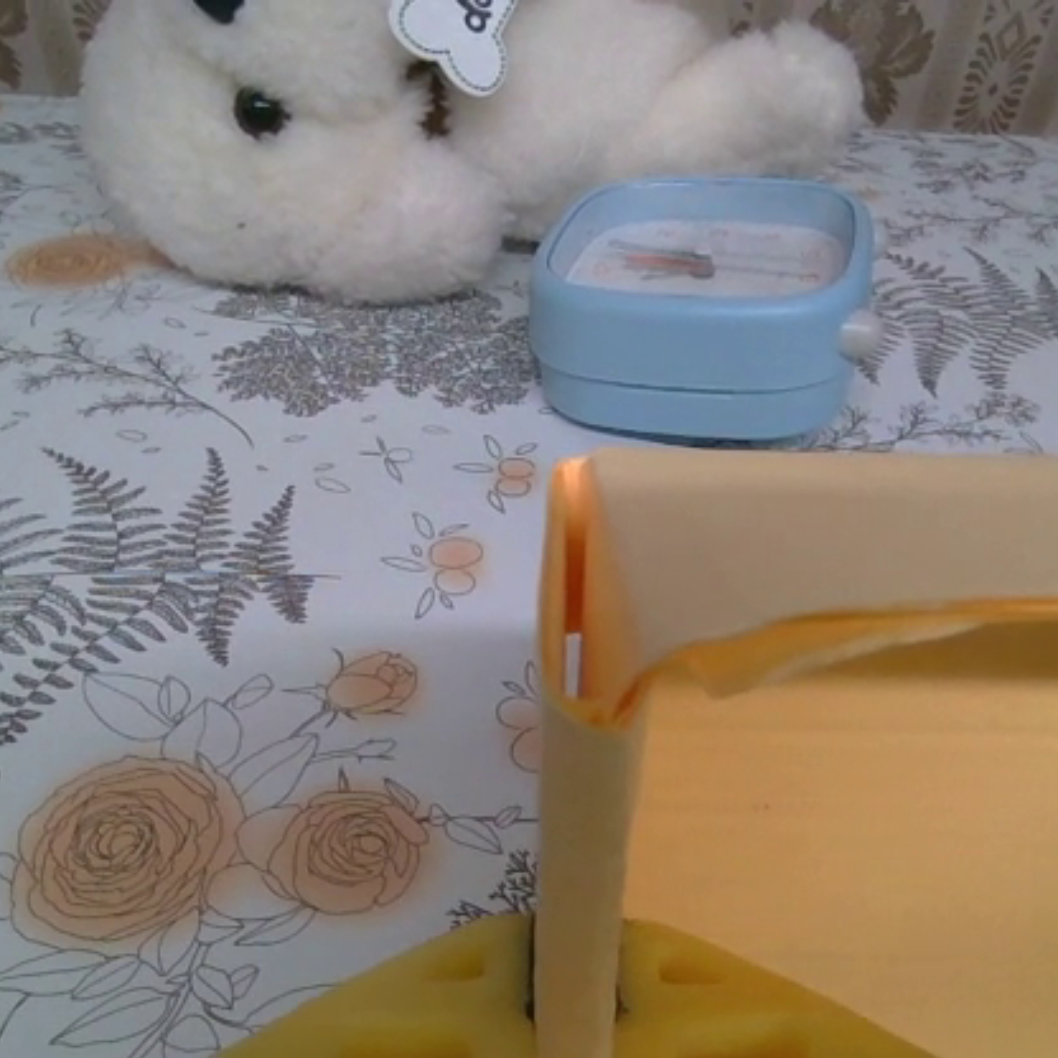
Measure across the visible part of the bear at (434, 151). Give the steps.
Actual size ≈ 23.2 cm
Edges: (85, 151), (838, 151)
Size in pixels = 838 - 85 = 753 px
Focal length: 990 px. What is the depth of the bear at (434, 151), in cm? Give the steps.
Distance from the camera = focal length * actual size / size in pixels = 990 * 23.2 / 753 = 30.5 cm
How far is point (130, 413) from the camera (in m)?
0.276
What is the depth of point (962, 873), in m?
0.113
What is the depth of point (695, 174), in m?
0.316
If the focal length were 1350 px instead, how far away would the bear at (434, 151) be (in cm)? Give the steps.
Distance from the camera = focal length * actual size / size in pixels = 1350 * 23.2 / 753 = 41.6 cm
